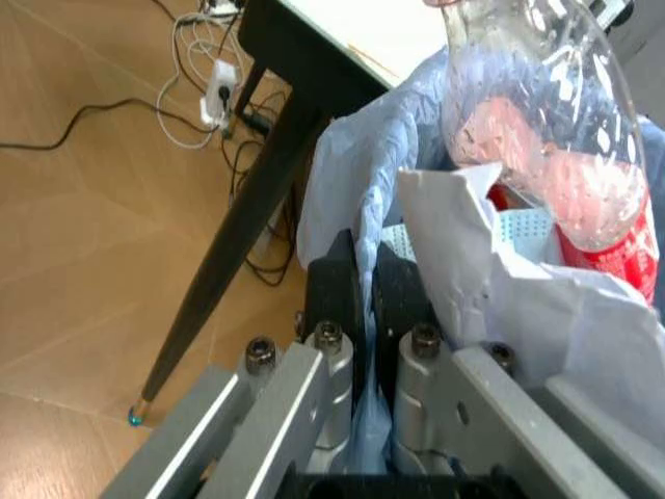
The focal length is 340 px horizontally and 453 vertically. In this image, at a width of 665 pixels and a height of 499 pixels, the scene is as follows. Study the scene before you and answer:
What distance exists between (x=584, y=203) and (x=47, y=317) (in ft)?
3.026

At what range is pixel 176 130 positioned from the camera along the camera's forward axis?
109.1 centimetres

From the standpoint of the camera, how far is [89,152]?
91.0 centimetres

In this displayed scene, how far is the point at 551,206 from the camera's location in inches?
4.21

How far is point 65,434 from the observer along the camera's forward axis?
0.653 m

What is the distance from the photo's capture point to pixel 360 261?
4.46 inches

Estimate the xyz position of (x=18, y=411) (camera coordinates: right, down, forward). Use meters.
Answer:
(-0.591, 0.227, 0.634)

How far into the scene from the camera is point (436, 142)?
0.136 metres

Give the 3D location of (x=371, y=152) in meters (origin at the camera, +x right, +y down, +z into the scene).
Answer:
(0.016, -0.028, 0.129)

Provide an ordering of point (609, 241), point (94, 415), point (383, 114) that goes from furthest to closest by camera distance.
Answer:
point (94, 415)
point (383, 114)
point (609, 241)

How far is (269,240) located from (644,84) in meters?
1.622

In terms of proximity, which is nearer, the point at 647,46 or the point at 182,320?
the point at 182,320

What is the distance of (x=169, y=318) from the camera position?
2.760 ft

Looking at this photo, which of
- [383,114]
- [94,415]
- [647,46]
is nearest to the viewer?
[383,114]

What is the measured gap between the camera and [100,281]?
2.607 feet

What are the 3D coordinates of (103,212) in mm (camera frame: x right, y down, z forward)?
(-587, -75, 864)

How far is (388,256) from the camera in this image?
114 mm

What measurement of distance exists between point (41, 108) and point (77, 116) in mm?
77

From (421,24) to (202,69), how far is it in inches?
46.38

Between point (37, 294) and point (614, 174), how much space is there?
0.952 m

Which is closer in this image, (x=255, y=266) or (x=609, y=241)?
(x=609, y=241)

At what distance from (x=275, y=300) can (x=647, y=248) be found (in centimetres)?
96.3

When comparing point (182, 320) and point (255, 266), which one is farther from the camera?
point (255, 266)
